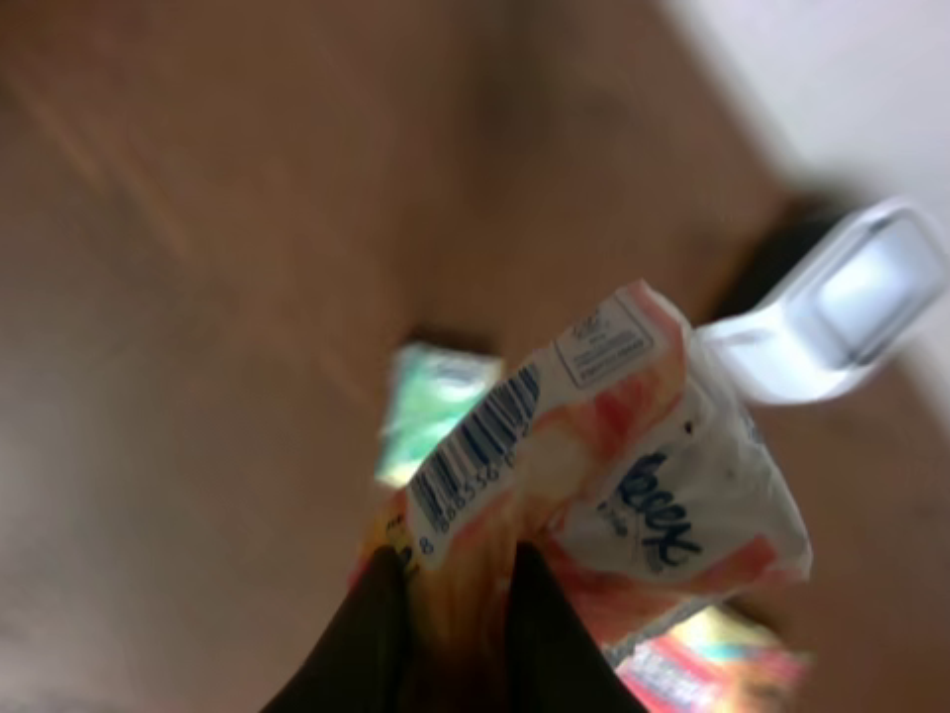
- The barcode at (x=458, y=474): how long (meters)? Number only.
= 0.023
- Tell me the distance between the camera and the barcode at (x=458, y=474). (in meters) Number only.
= 0.087
